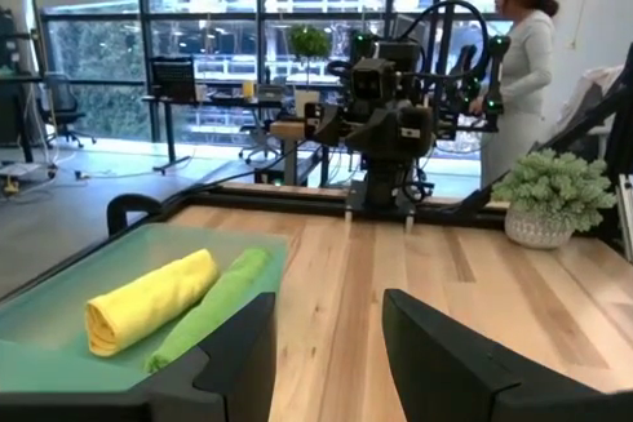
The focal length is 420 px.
Before I do anything, I need to know how wide the yellow towel at <128, 311> is. (in centimeters)
5.0
The length of the yellow towel at <128, 311> is what? (in centimeters)
15.7
Range to the yellow towel at <128, 311>? (in centimeters)
37.9
What's the depth to the green towel at <206, 316>? (in centimeters)
35.5
